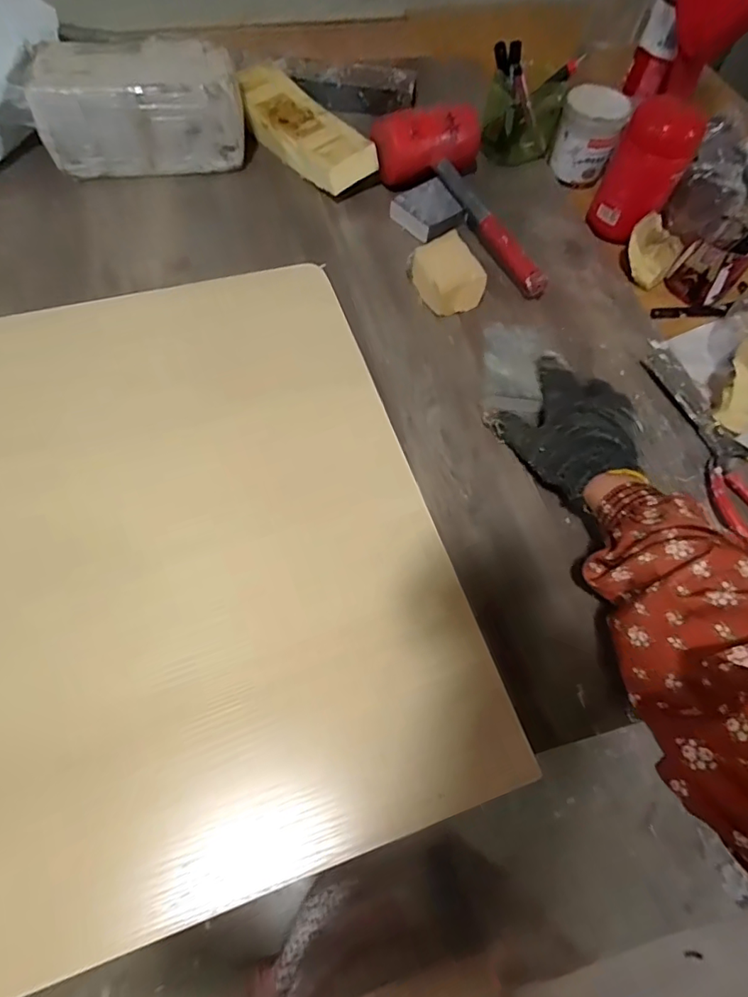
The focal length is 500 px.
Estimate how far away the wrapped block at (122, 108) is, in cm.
62.0
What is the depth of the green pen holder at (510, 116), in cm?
67.0
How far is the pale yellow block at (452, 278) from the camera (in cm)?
56.2
